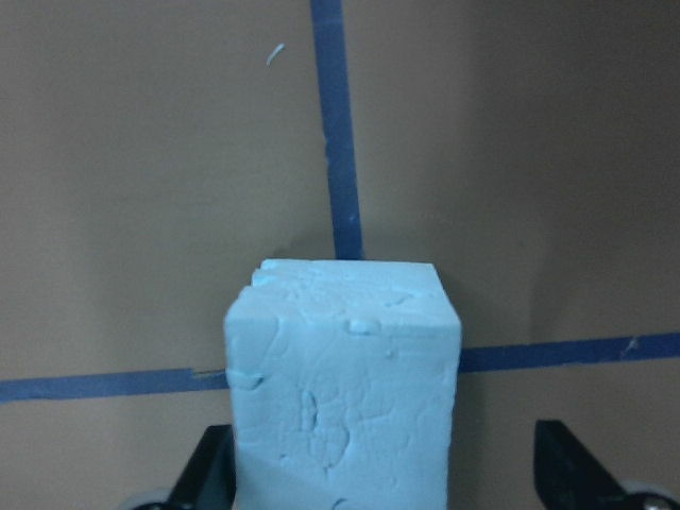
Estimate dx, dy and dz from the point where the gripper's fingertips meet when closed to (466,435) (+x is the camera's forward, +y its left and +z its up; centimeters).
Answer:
(3.3, -3.6, -1.2)

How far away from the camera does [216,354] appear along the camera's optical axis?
188mm

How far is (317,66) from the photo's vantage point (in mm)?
161

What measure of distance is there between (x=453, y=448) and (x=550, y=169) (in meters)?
0.11

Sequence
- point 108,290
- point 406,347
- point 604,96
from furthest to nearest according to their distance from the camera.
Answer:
point 108,290 > point 604,96 > point 406,347

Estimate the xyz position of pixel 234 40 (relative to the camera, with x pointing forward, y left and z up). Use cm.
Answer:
(15.9, 3.5, 7.0)

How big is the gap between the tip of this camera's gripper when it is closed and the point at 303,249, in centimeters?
6.8

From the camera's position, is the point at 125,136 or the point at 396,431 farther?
the point at 125,136

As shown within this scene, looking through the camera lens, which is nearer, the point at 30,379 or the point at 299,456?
the point at 299,456

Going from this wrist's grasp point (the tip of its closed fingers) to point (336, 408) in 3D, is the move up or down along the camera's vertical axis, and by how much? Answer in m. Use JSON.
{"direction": "up", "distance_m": 0.019}

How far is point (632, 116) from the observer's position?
0.16 meters

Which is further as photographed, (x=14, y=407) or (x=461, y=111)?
(x=14, y=407)

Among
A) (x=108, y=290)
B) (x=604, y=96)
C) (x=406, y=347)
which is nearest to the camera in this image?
(x=406, y=347)

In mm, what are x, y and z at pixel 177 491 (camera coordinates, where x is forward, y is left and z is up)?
(112, 37, -53)

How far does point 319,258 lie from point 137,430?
0.338 feet

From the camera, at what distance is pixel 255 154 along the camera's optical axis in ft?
0.55

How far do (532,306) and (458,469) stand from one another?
0.239 ft

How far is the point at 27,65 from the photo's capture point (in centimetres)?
16.3

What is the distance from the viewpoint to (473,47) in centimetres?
15.8

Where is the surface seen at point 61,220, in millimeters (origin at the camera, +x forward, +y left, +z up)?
(177, 101, 13)

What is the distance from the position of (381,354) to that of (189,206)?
92mm

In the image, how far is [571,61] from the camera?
15.8cm

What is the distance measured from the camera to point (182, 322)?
0.18 meters

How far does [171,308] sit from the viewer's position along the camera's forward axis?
0.603 ft

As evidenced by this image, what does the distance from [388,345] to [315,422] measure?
28 mm

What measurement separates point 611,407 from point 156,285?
178 mm

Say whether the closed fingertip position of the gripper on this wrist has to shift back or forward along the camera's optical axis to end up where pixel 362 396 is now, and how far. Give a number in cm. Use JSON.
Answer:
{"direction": "back", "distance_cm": 3.6}
